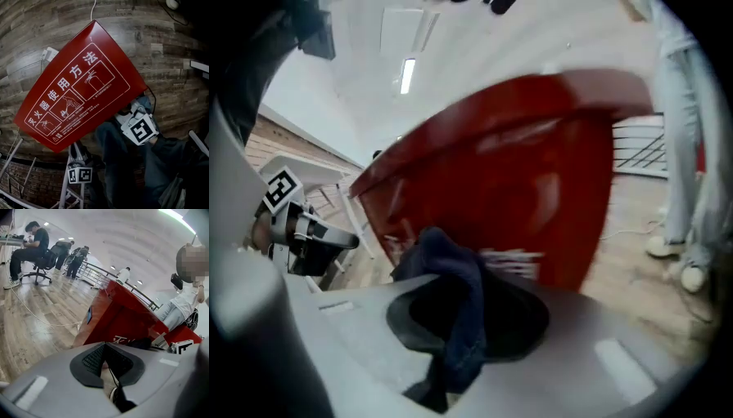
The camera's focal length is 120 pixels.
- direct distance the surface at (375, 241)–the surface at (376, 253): 42 cm
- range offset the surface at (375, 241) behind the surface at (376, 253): 31 cm
